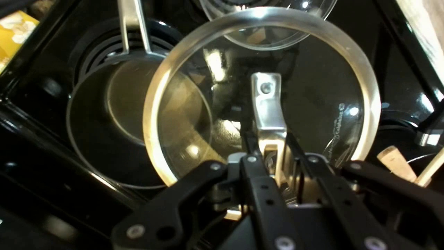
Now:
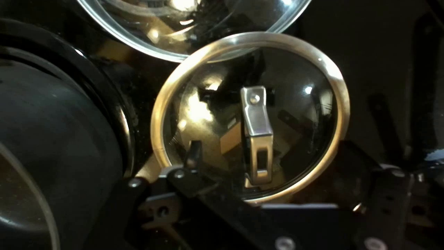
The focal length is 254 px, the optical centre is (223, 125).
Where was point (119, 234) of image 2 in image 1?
on the gripper
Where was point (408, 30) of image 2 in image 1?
[372, 35]
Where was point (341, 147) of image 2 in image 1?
on the gripper
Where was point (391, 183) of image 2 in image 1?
on the gripper
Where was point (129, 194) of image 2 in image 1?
on the gripper
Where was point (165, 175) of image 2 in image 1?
on the gripper
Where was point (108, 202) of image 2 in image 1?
on the gripper
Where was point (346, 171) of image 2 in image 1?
on the gripper
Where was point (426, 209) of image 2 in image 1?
on the gripper
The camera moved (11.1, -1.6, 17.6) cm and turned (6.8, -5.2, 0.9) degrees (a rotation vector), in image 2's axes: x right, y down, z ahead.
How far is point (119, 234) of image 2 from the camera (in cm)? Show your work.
In image 1: it moves with the camera, so can't triangulate
Depth: about 8.1 cm
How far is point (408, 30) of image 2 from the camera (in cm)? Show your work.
In image 1: (372, 35)
Lens distortion: small
Without the rotation = (372, 35) rotated by (-6.8, 5.2, -0.9) degrees = (397, 61)
Disparity in y = 61 - 30 = 31 px
Pixels from centre = 61 - 125 = -64 px
Depth = (focal length * move down - pixels from centre * move ahead) / disparity = (254 * (-1.6) - (-64) * 17.6) / 31 = (-406.4 - (-1126.4)) / 31 = 720 / 31 = 23.2 cm
